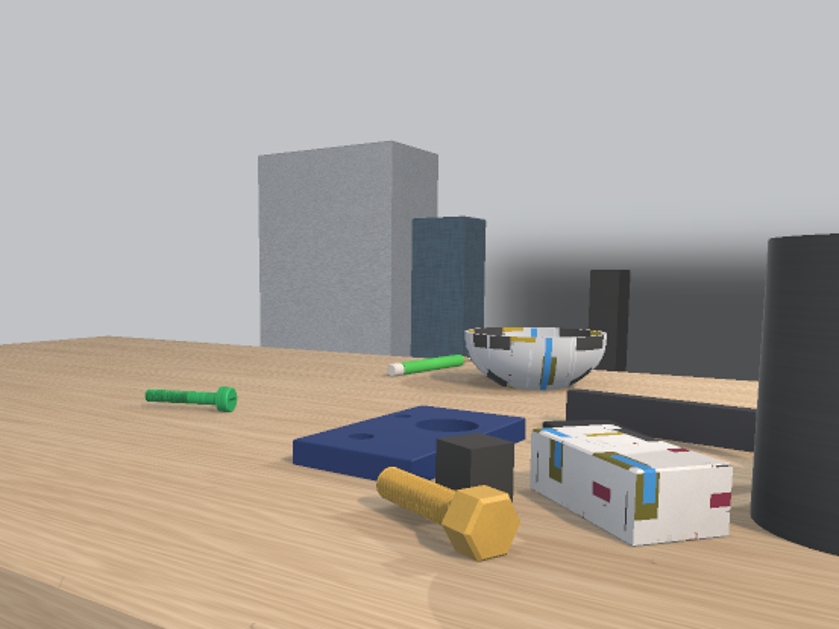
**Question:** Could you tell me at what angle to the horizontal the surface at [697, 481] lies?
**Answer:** 90 deg

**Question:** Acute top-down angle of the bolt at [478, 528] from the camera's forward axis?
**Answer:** 36 deg

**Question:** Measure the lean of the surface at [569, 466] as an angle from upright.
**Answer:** 0 deg

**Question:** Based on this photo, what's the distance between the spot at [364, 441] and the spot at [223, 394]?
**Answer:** 5.8 inches

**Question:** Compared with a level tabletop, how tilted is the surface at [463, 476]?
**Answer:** 90 deg

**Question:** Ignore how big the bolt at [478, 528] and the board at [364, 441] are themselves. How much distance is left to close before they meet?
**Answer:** 0.9 inches

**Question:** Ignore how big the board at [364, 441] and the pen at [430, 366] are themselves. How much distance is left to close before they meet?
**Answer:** 7.5 inches

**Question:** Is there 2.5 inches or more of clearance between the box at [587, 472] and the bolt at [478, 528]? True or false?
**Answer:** false

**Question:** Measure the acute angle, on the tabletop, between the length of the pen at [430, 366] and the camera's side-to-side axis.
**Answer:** 53 deg

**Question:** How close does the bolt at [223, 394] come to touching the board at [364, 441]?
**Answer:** 4.3 inches

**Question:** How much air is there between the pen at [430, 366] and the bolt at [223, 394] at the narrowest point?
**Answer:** 7.1 inches

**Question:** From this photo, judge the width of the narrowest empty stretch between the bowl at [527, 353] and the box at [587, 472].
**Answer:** 8.5 inches

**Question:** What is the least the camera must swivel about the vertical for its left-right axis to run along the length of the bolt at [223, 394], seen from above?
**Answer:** 11 deg

